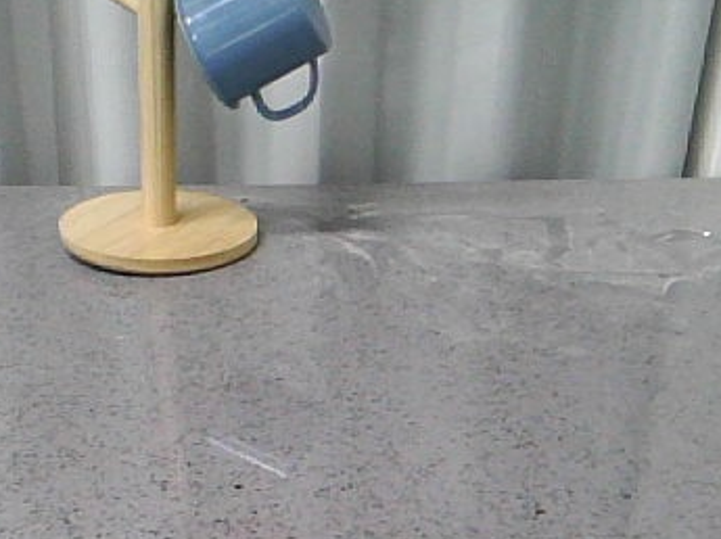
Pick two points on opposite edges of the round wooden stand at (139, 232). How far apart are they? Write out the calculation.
True size ~ 12.2 cm
Edges: (61, 232), (258, 232)
Apparent size = 258 - 61 = 197 px
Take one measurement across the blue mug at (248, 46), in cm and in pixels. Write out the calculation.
True size ~ 7.6 cm
Edges: (203, 69), (323, 9)
Apparent size = sqrt((323 - 203)**2 + (69 - 9)**2) = 134 px
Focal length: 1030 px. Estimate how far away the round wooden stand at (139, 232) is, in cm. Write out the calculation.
Distance from the camera = focal length * true size / apparent size = 1030 * 12.2 / 197 = 63.8 cm
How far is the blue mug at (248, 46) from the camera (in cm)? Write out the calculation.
Distance from the camera = focal length * true size / apparent size = 1030 * 7.6 / 134 = 58.4 cm
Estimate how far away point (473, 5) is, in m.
0.745
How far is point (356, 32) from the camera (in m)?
0.756
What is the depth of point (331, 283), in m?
0.598
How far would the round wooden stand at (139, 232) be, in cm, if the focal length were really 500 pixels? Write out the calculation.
Distance from the camera = focal length * true size / apparent size = 500 * 12.2 / 197 = 31.0 cm
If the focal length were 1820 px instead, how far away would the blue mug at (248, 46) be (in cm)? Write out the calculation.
Distance from the camera = focal length * true size / apparent size = 1820 * 7.6 / 134 = 103.2 cm
